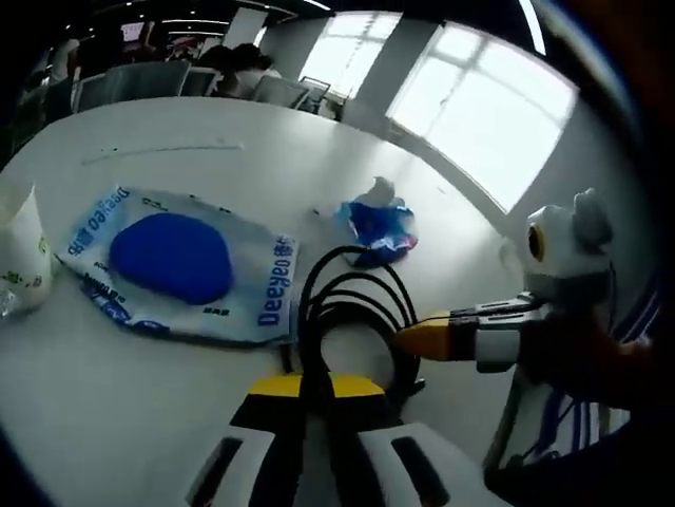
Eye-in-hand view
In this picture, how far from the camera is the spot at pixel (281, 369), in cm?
About 13.4 cm.

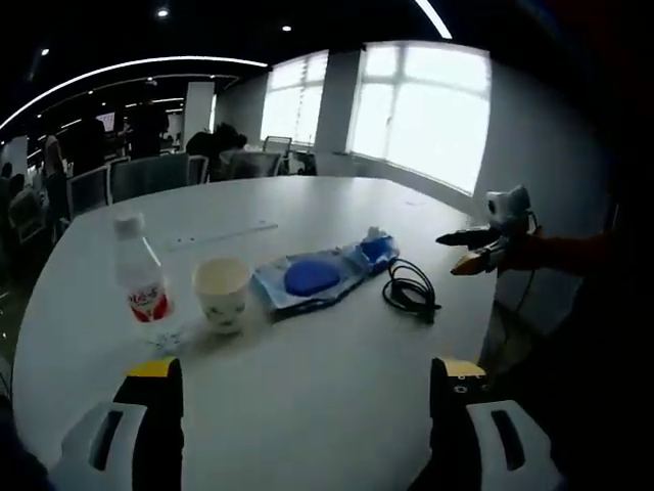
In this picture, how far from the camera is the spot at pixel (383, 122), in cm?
About 220.7 cm.

